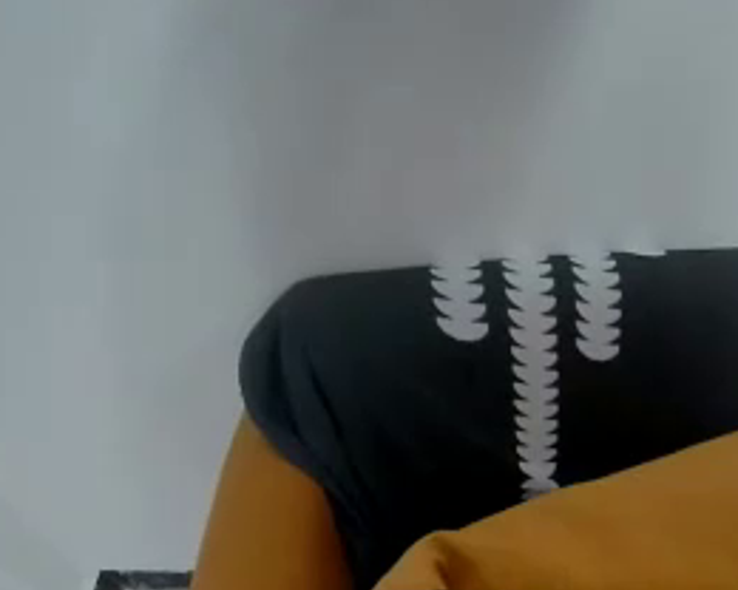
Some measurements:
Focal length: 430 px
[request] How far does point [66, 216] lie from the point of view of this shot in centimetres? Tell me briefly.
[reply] Approximately 36.1 cm.
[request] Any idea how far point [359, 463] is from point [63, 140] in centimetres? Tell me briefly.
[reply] About 38.3 cm.
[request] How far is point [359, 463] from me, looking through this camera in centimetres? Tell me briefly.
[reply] Roughly 36.9 cm from the viewpoint.
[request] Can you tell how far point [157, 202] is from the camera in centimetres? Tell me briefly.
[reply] It's 36.6 cm away.
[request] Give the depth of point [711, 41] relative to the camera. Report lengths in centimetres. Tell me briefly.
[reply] Around 30.7 cm.
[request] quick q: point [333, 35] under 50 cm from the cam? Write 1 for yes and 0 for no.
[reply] 1
